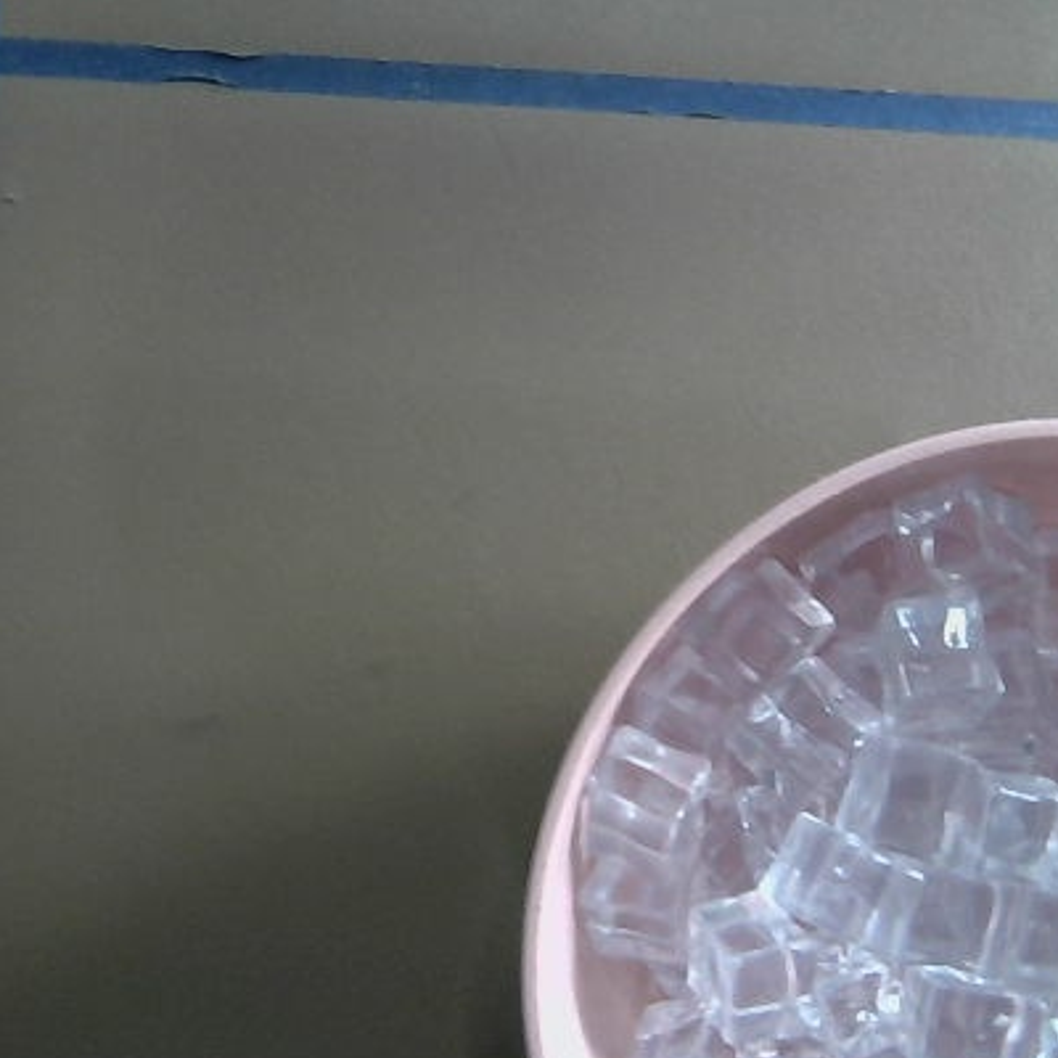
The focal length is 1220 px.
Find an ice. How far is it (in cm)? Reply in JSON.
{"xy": [969, 1024], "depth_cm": 26.2}
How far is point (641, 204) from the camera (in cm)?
32.6
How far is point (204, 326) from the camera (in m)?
0.32
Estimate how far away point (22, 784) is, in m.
0.32
